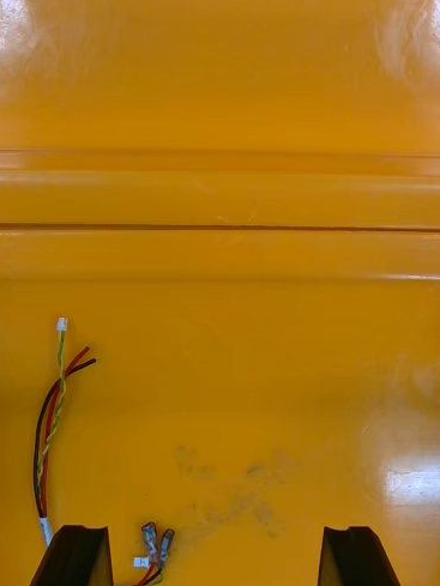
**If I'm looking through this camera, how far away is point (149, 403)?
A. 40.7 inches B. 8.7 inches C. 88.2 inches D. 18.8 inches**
B.

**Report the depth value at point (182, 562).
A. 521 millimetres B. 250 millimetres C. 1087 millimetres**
B.

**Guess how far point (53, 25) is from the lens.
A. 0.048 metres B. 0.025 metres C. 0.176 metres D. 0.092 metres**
C.

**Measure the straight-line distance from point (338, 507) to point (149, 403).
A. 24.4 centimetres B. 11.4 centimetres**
B.

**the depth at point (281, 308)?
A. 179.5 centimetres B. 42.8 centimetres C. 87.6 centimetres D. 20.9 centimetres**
D.

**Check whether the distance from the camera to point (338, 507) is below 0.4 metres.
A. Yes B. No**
A.

